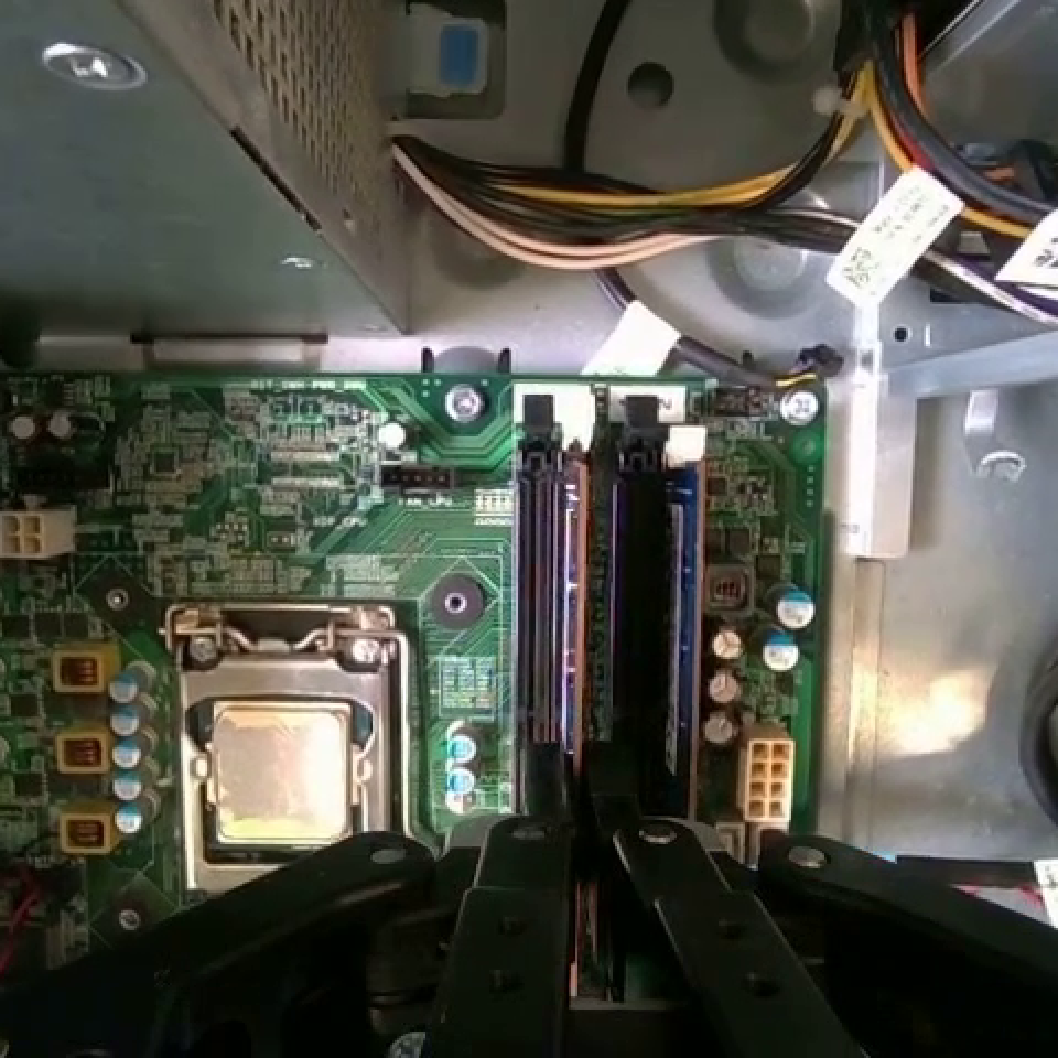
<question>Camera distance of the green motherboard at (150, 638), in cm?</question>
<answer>Close to 19.3 cm.</answer>
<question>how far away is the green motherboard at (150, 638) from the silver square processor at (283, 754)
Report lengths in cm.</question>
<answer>That's roughly 3.9 cm.</answer>
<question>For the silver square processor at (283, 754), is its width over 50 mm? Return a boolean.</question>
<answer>False</answer>
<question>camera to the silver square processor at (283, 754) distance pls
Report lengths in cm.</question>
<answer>I'd say 19.1 cm.</answer>
